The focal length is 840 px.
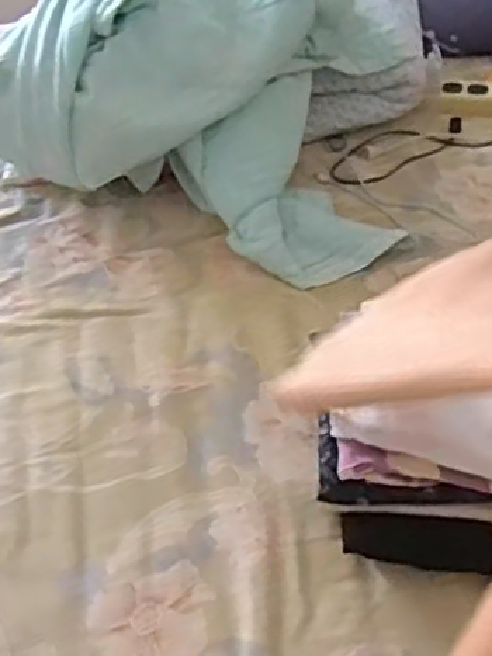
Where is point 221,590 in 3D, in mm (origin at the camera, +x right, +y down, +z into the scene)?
(-21, 233, 748)

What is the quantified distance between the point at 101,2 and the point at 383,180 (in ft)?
1.551

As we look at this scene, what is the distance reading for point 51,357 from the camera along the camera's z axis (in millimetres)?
1002

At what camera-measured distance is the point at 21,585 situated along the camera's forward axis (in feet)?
2.515

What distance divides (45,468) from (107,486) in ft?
0.217

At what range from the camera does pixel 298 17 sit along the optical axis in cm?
114.2

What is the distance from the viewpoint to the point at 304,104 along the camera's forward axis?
1232 millimetres

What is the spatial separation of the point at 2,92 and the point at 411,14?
2.395 ft

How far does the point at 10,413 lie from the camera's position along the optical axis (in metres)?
0.924

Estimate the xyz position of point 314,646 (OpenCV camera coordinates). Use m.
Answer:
(0.057, 0.265, 0.699)

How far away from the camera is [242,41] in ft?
3.746

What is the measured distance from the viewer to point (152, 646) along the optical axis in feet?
2.328

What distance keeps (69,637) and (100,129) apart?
0.683 m

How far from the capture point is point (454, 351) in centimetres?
63.0

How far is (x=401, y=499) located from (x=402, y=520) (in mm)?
21

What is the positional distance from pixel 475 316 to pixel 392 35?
0.826 m

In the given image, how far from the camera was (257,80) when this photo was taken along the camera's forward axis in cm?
115.6

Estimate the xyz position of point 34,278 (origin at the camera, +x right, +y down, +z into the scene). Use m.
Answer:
(-0.284, -0.066, 1.141)
